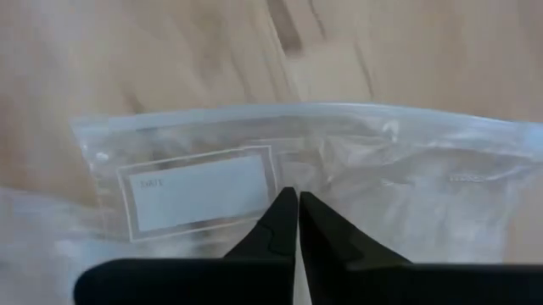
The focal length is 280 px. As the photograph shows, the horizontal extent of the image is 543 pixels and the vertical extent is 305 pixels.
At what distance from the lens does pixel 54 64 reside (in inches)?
4.41

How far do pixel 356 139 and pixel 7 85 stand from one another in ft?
0.492

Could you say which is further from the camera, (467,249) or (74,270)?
(467,249)

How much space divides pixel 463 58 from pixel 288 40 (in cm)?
8.8

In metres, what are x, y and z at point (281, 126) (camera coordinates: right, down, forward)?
(0.004, -0.012, 0.125)

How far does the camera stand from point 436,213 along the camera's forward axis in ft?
0.446

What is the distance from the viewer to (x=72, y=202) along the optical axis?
11.6cm

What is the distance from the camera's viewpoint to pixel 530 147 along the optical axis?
13.9 cm

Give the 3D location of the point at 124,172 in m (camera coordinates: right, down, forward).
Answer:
(-0.064, 0.008, 0.118)

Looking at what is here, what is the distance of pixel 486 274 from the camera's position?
1.38 inches

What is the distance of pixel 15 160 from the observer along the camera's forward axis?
0.368ft

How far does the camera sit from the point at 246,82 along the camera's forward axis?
0.122 meters

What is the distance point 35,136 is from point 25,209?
0.031 m

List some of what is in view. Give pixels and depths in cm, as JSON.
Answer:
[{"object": "white label", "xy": [202, 193], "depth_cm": 12.1}]

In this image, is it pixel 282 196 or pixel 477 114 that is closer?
pixel 282 196

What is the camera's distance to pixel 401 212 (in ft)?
0.438

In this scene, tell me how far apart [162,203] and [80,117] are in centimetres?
5.0
